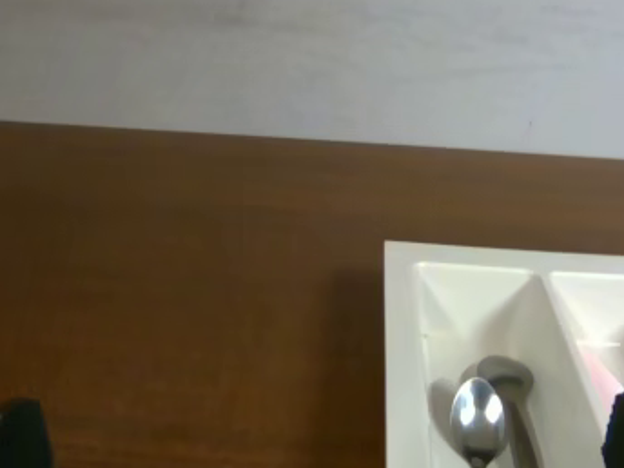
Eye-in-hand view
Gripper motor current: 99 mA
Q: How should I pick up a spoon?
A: Grip it gently by the handle and lift it straight up, clear of the divider.
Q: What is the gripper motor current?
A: 99 mA.
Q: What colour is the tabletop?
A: Dark brown.
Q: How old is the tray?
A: Can't tell from the photo.
Q: From the viewpoint of this shot, is the spot at (534, 263) under 20 centimetres away?
A: no
